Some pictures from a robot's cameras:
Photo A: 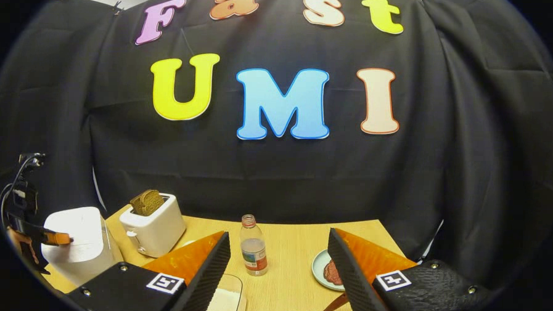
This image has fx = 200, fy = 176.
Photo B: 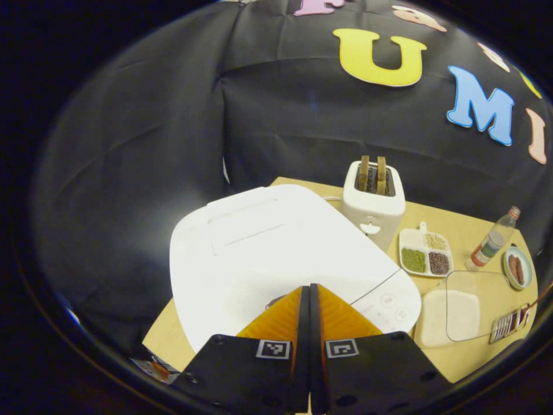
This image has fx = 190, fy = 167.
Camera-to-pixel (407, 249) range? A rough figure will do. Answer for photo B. 407 mm
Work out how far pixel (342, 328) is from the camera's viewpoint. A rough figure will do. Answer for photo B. 78 mm
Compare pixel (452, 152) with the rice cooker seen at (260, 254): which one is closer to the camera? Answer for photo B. The rice cooker seen at (260, 254)
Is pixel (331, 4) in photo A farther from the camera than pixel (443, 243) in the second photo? Yes
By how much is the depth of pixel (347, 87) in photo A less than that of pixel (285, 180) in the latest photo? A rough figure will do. 145 mm
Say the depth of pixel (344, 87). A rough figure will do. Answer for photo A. 678 mm
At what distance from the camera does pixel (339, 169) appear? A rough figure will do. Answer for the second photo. 723 mm
